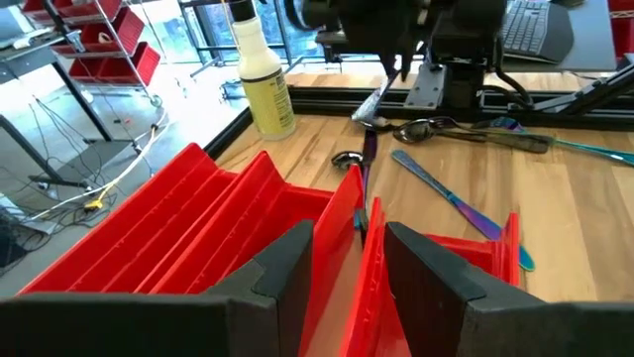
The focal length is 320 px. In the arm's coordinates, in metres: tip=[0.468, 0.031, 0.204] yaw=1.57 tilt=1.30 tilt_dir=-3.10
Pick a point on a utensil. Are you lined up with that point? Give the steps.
Utensil: at (478, 219)
Going straight down, the gripper lands: below the picture
Offset right in the picture ≈ 0.134 m
Offset up in the picture ≈ 0.182 m
Picture right, in the arm's axes = (cos(yaw), sin(yaw)) = (cos(1.57), sin(1.57)) = (0.001, 1.000)
Picture up, in the arm's axes = (-sin(yaw), cos(yaw)) = (-1.000, 0.001)
Move = offset right · picture right + offset up · picture up = 0.134 · (0.001, 1.000) + 0.182 · (-1.000, 0.001) = (-0.182, 0.134) m
Target = tip + move = (0.468, 0.031) + (-0.182, 0.134) = (0.286, 0.165) m
Distance to move = √((-0.182)² + 0.134²) = 0.226 m
Lined up (within 0.02 m)? 0.226 ≥ 0.02, so no
